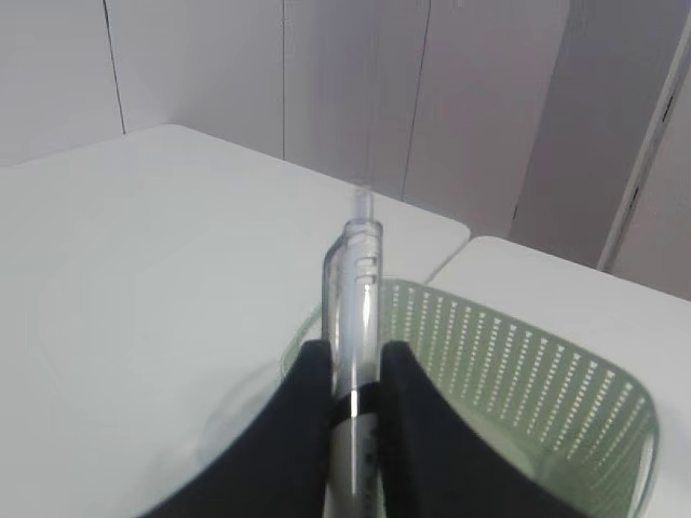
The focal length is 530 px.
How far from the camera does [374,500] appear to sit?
9.7 centimetres

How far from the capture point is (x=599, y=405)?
1.177 ft

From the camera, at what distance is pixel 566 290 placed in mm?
581

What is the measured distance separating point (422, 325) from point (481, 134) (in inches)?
53.49

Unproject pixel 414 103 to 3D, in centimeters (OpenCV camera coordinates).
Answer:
(22.5, -45.8, 176.6)

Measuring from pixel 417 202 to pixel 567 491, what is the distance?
158.1 cm

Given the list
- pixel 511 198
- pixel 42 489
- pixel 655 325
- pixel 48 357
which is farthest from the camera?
pixel 511 198

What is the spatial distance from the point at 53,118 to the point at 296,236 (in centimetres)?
45.8

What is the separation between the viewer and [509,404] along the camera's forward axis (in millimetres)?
405

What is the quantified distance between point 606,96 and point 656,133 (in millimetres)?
168

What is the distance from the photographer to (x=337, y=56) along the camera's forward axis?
1.35m

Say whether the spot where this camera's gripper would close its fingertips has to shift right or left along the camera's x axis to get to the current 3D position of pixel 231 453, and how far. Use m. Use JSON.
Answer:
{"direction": "left", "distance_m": 0.019}

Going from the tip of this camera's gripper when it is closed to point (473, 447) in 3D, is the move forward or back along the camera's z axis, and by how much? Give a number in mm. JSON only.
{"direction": "back", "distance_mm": 43}

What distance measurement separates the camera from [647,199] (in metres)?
1.25

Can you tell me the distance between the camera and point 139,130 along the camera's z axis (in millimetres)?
946

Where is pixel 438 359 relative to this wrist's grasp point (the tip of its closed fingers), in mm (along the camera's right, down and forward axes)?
(72, 64, 307)

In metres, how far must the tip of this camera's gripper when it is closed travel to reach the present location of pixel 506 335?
0.29

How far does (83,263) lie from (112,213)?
0.12 metres

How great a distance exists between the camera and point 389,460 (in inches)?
3.89

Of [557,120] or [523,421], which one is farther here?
[557,120]

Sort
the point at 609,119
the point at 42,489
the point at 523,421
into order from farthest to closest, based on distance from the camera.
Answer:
the point at 609,119, the point at 523,421, the point at 42,489

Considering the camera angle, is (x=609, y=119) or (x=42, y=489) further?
(x=609, y=119)

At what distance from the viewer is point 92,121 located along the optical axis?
0.87m

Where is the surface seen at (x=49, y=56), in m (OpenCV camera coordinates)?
(-0.435, -0.270, 0.784)

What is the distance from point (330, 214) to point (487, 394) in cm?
35.8

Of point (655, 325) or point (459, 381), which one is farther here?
point (655, 325)

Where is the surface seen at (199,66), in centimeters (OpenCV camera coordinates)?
(-27.8, -33.0, 100.9)
